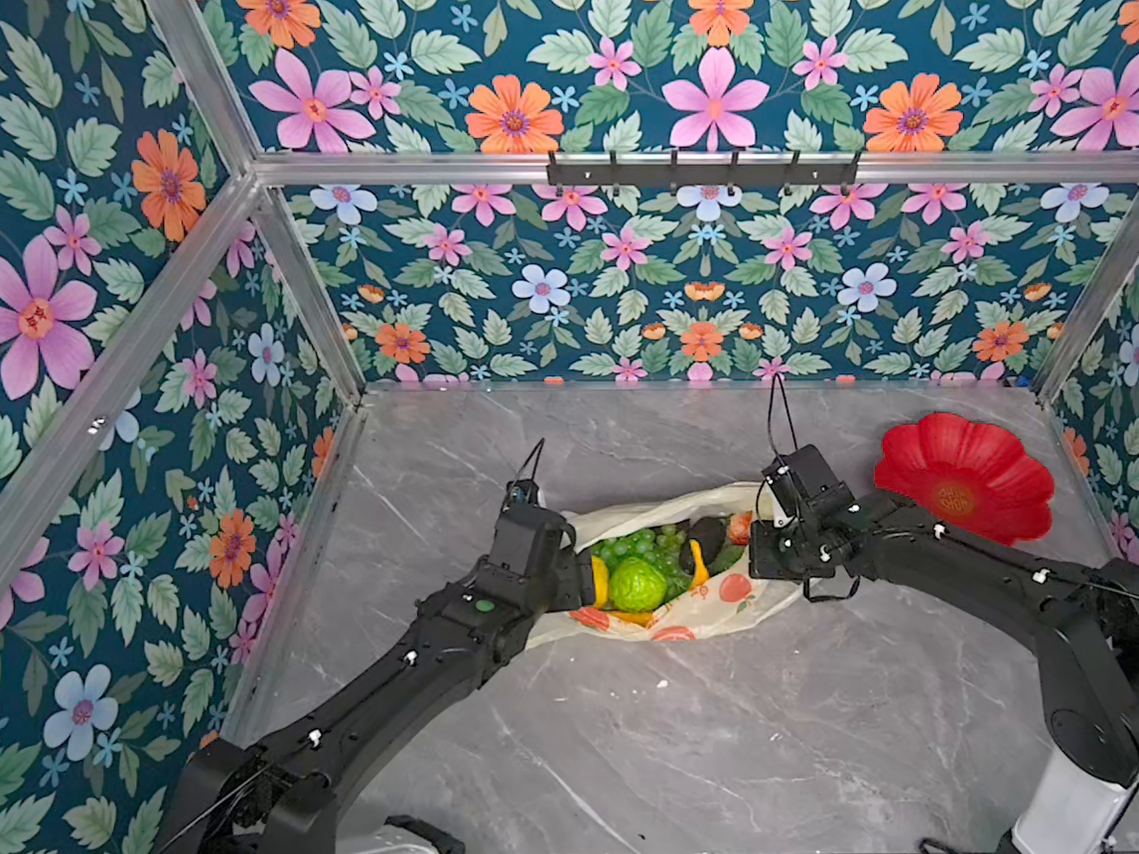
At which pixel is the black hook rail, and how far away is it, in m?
(674, 174), 0.944 m
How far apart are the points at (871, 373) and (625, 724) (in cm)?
72.2
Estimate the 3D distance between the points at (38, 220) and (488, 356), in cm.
62.9
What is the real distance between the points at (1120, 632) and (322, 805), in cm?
55.3
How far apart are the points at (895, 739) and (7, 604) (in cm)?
91.1
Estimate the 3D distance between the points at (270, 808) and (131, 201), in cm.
68.0
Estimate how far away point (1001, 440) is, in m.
1.104
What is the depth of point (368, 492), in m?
1.103
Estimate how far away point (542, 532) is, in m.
0.679
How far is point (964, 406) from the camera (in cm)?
121.4
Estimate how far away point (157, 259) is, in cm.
80.8
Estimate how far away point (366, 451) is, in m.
1.166
